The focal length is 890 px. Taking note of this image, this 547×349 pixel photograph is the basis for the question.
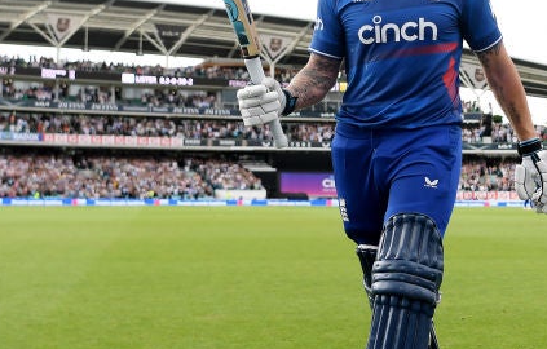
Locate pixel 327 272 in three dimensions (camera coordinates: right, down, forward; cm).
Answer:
(87, 153, 1415)

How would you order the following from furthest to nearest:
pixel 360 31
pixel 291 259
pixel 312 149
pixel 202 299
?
pixel 312 149 → pixel 291 259 → pixel 202 299 → pixel 360 31

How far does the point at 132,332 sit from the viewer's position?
27.9 ft

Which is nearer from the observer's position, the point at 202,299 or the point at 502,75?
the point at 502,75

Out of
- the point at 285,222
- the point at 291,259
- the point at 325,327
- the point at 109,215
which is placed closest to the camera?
the point at 325,327

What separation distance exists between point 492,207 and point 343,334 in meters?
45.8

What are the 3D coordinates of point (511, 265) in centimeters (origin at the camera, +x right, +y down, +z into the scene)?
(407, 158, 1497)

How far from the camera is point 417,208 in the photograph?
14.2 ft

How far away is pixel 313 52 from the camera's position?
5.16m

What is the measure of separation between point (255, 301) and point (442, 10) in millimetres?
6590

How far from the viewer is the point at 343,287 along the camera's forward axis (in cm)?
1194

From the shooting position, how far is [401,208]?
4.33 meters

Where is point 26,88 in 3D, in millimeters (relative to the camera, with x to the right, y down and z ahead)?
(-18614, -6740, 71532)

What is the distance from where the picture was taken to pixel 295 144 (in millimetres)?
66943

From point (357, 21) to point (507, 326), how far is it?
15.2 ft

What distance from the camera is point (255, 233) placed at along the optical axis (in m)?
25.8

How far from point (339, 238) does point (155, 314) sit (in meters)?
13.8

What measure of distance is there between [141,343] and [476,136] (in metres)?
66.2

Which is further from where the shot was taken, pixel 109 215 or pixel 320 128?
pixel 320 128

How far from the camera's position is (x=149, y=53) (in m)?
72.5

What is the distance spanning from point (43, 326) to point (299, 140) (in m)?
60.2

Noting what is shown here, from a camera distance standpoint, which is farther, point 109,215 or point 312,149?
point 312,149

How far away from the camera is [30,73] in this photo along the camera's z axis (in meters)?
70.3
